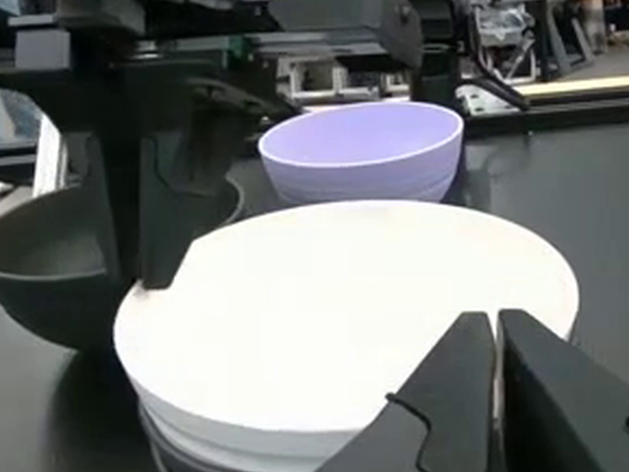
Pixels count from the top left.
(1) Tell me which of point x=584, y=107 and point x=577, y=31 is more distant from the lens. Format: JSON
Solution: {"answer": "point x=577, y=31"}
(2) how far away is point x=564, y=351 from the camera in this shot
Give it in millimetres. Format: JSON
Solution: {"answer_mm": 85}
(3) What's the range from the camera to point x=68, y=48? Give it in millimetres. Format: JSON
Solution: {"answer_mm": 237}
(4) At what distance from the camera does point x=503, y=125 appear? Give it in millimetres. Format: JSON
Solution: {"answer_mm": 700}
